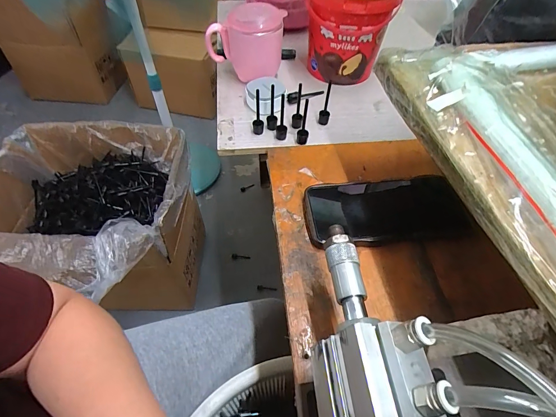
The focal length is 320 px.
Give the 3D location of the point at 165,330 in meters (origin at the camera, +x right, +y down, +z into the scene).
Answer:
(-0.151, 0.163, 0.428)

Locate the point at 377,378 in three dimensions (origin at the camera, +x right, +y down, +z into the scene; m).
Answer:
(0.051, 0.088, 0.166)

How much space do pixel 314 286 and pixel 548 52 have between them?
28.5 centimetres

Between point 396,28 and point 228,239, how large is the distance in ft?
2.70

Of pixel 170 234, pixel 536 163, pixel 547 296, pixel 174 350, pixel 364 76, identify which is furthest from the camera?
pixel 170 234

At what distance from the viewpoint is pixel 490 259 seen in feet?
1.02

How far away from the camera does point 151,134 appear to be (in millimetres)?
849

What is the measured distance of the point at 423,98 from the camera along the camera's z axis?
25.5cm

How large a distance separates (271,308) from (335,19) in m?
0.42

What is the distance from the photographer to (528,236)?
0.566ft

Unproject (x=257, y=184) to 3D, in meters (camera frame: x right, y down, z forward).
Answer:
(-0.084, -0.100, 1.308)

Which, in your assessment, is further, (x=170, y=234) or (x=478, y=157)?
(x=170, y=234)

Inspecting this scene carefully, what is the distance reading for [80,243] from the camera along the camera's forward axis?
2.039ft

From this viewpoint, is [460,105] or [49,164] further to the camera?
[49,164]

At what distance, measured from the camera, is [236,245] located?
1155mm

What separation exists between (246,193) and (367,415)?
3.847 ft

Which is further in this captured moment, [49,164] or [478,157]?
[49,164]

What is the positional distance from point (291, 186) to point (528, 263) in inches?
9.61

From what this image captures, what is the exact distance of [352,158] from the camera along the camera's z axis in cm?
39.8

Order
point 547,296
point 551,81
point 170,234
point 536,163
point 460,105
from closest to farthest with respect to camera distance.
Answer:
point 547,296
point 536,163
point 460,105
point 551,81
point 170,234

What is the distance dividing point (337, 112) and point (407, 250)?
0.791 ft

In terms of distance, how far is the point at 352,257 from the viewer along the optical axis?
23.5cm

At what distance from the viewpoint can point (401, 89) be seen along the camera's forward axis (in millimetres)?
271
